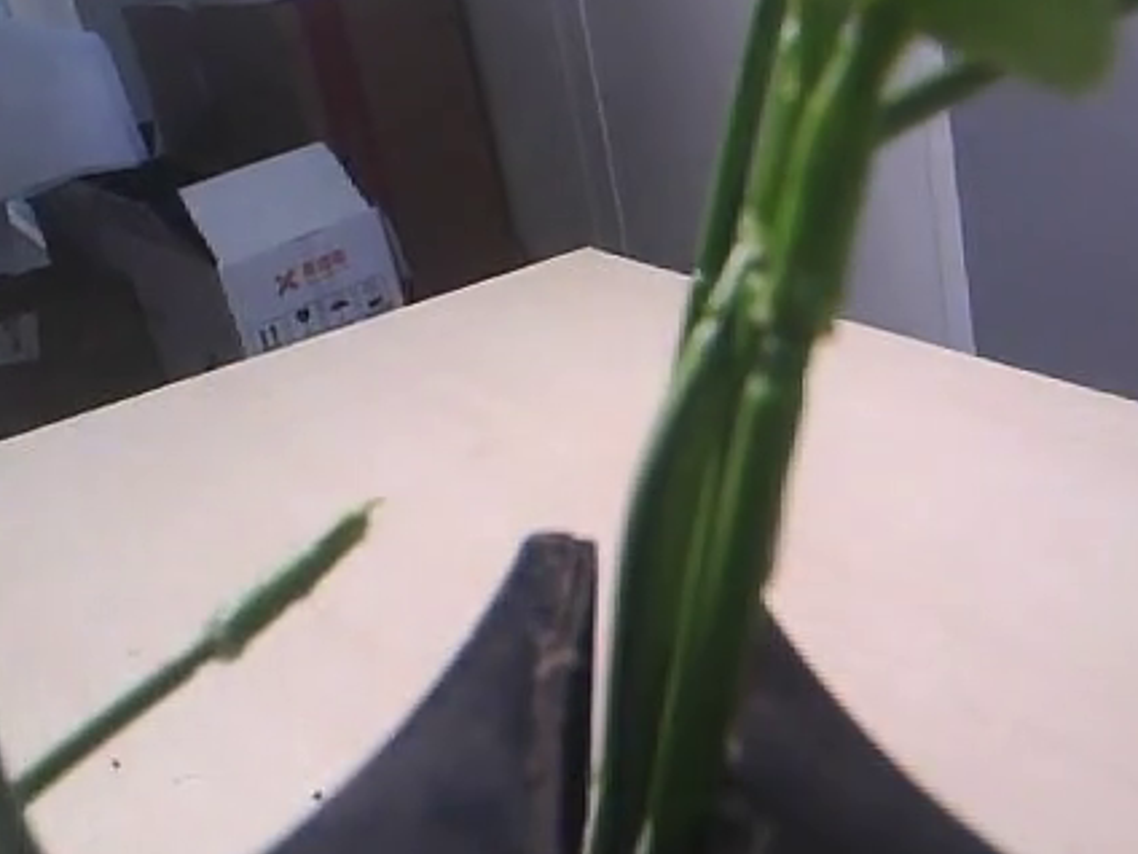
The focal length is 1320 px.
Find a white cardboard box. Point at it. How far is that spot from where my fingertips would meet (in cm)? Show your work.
Where the fingertips would meet: pixel (628, 624), depth ≈ 12.0 cm
White cardboard box: pixel (280, 264), depth ≈ 153.1 cm
Forward = object depth - fingertip depth = 153.1 - 12.0 = 141.1 cm
Right of the fingertips ≈ -40.8 cm
Down from the fingertips ≈ -4.1 cm
Distance = √(forward² + right² + down²) = √(141.1² + (-40.8)² + (-4.1)²) = 146.9 cm
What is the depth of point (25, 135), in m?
1.496
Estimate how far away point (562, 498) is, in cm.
57.0
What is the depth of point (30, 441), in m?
0.724
